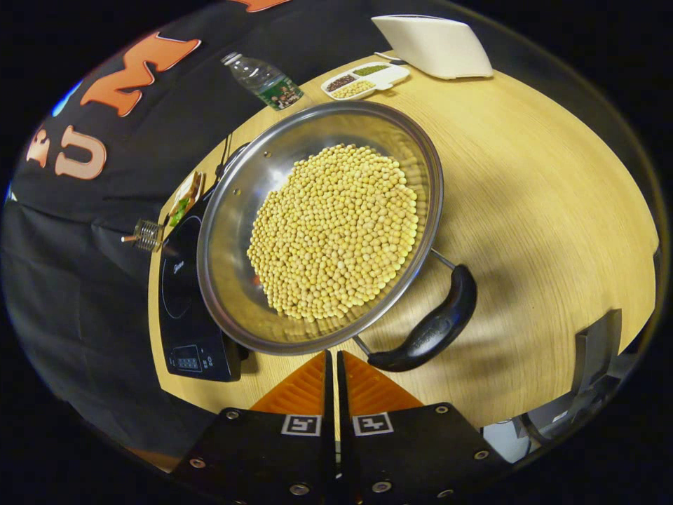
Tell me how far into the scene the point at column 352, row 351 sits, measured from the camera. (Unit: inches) approximately 6.9 inches
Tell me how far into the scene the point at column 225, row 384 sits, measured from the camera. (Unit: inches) approximately 9.6 inches
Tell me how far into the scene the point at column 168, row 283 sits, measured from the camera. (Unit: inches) approximately 11.7 inches
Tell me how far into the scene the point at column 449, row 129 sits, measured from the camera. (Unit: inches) approximately 7.1 inches
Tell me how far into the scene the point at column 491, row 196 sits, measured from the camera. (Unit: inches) approximately 5.7 inches
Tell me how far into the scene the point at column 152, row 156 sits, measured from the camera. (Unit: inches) approximately 17.5 inches
